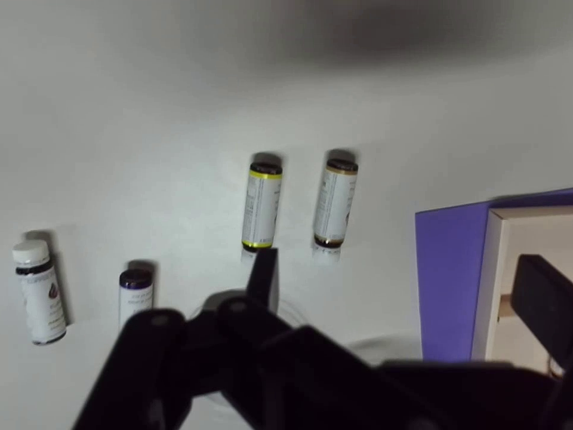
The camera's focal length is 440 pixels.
<question>Which would a vertical shutter slit moving right-to-left across the frame expose last, the purple-banded bottle at <135, 296> or the white-capped bottle at <44, 299>?</question>
<answer>the white-capped bottle</answer>
<question>Which vertical rule-of-thirds line is the white-capped bottle at <44, 299> nearer to: right or left?</question>
<answer>left</answer>
<question>In standard pixel coordinates, does the purple-banded bottle at <135, 296> have a smaller x-coordinate than the yellow-banded bottle at <262, 205>?</question>
<answer>yes</answer>
